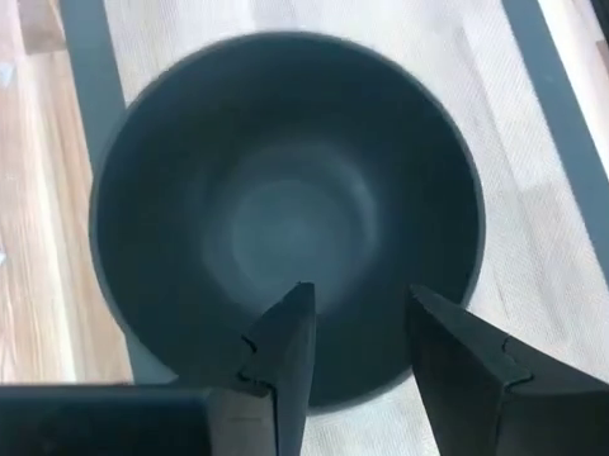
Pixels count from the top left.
**Give the 3D distance separating pixel (x=391, y=98) and pixel (x=43, y=208). Measure in mm.**
~186 millimeters

**What's the camera depth reading for pixel (x=544, y=28), in mm?**
Maybe 261 millimeters.

**In this picture, how far from the camera is pixel (x=208, y=328), in mm?**
Maybe 188 millimeters.

**Please compute the straight-line distance between pixel (x=402, y=269) and pixel (x=544, y=28). Measure in mm.**
Around 200 millimeters.

**What's the distance to pixel (x=391, y=98) from the camera position, in mm?**
Its depth is about 173 millimeters.

**Please tell me the depth of pixel (x=402, y=269) as seen from the camera. Measure in mm.**
Maybe 187 millimeters.

**Farther one, pixel (x=43, y=208) or pixel (x=400, y=76)?**
Pixel (x=43, y=208), by depth.

**How far away does pixel (x=180, y=22) sit from the point where this was shot, in mm?**
I'd estimate 245 millimeters.

